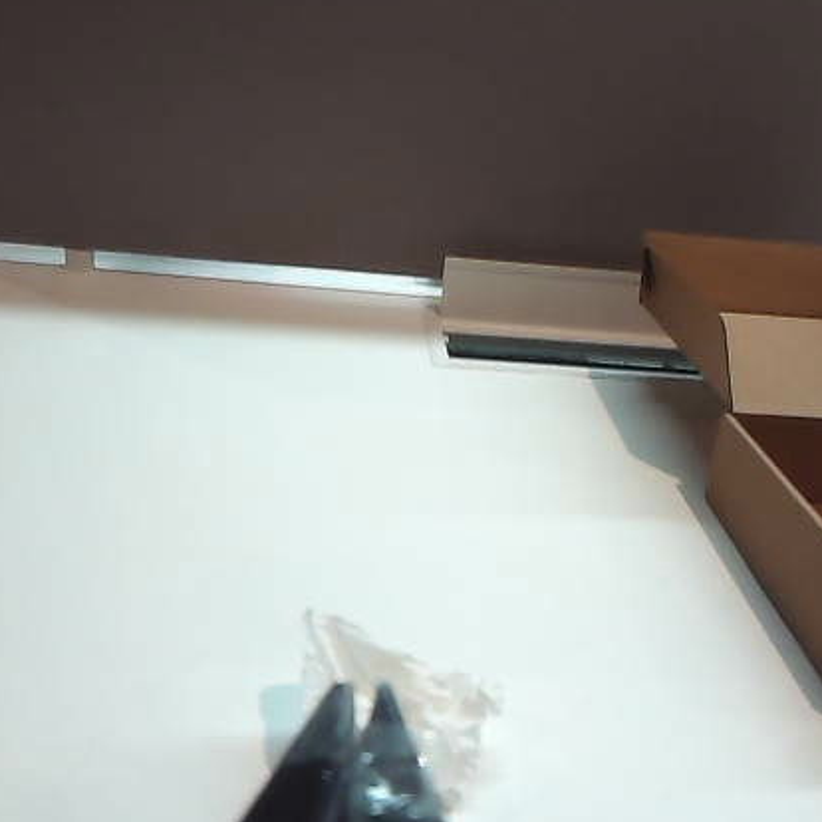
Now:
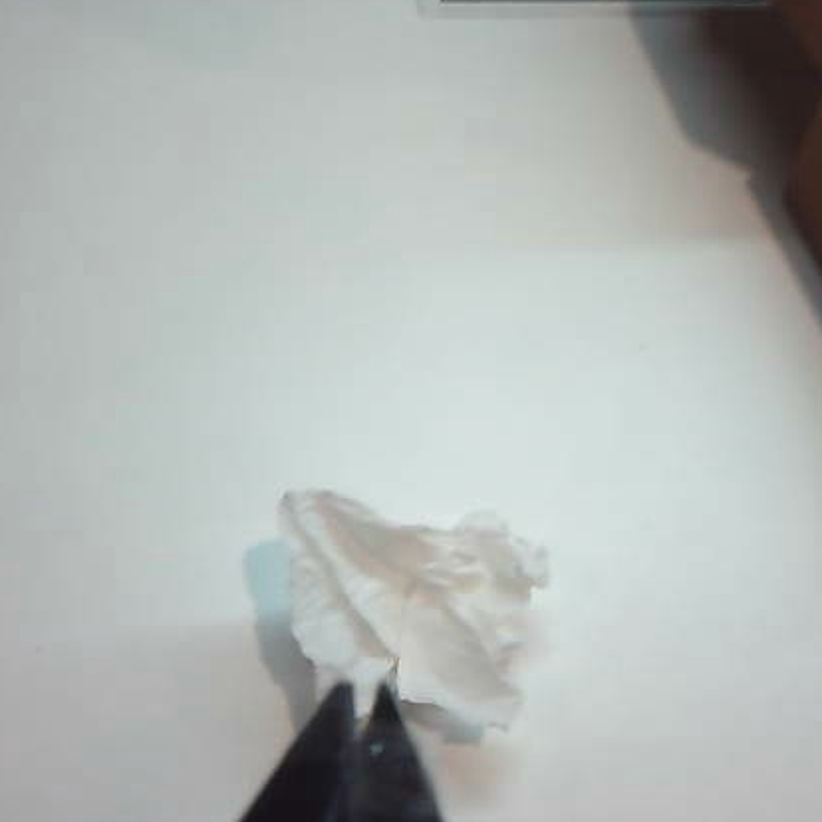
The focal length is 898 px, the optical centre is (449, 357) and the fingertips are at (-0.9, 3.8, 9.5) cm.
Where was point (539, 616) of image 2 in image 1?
[492, 752]
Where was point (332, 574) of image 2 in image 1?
[334, 675]
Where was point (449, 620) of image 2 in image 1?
[422, 724]
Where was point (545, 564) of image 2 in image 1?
[500, 693]
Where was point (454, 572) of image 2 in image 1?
[427, 692]
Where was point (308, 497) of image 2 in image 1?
[322, 617]
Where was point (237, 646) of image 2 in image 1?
[248, 752]
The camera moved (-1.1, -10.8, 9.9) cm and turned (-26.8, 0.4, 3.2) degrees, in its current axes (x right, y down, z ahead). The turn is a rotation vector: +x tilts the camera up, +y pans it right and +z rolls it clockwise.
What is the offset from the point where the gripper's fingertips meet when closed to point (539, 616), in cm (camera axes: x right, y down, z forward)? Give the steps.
Match in image 1: (492, 752)
Lens distortion: small
With the camera's turn undone = (492, 752) rotated by (26.8, -0.4, -3.2) degrees = (491, 307)
Parallax in y = 307 - 616 = -309 px
Pixels from centre = 307 - 357 = -50 px
Depth = (focal length * move down - pixels from centre * move ahead) / parallax = (898 * (-10.8) - (-50) * 9.9) / (-309) = (-9698.4 - (-495)) / (-309) = -9203.4 / (-309) = 29.8 cm
Right of the camera = (x - centre x) * depth / focal length = (539 - 449) * 29.8 / 898 = 3.0 cm
Down from the camera = (y - centre y) * depth / focal length = (616 - 357) * 29.8 / 898 = 8.6 cm
From the fingertips = (right, down, depth) - fingertips = (3.0, 8.6, 29.8) - (-0.9, 3.8, 9.5) = (3.9, 4.8, 20.3) cm
If I closed now, would that point be between the fingertips? no
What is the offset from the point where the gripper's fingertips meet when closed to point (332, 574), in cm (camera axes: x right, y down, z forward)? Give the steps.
Match in image 1: (334, 675)
Lens distortion: small
With the camera's turn undone = (334, 675) rotated by (26.8, -0.4, -3.2) degrees = (339, 248)
Parallax in y = 248 - 574 = -326 px
Pixels from centre = 248 - 357 = -109 px
Depth = (focal length * move down - pixels from centre * move ahead) / parallax = (898 * (-10.8) - (-109) * 9.9) / (-326) = (-9698.4 - (-1079.1)) / (-326) = -8619.3 / (-326) = 26.4 cm
Right of the camera = (x - centre x) * depth / focal length = (332 - 449) * 26.4 / 898 = -3.4 cm
Down from the camera = (y - centre y) * depth / focal length = (574 - 357) * 26.4 / 898 = 6.4 cm
From the fingertips = (right, down, depth) - fingertips = (-3.4, 6.4, 26.4) - (-0.9, 3.8, 9.5) = (-2.5, 2.6, 16.9) cm
If I closed now, would that point be between the fingertips? no
